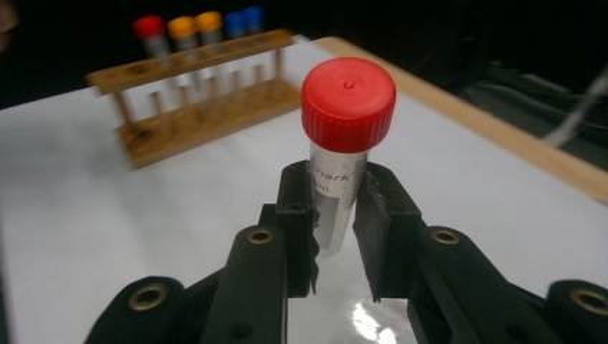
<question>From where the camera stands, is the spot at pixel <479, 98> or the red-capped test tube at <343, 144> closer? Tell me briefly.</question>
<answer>the red-capped test tube at <343, 144></answer>
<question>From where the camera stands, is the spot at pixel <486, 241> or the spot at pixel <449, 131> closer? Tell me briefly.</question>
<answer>the spot at pixel <486, 241></answer>
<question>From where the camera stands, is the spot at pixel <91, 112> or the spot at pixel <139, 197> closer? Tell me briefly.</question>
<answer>the spot at pixel <139, 197></answer>
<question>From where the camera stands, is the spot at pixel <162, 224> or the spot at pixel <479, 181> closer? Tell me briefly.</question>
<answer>the spot at pixel <162, 224></answer>
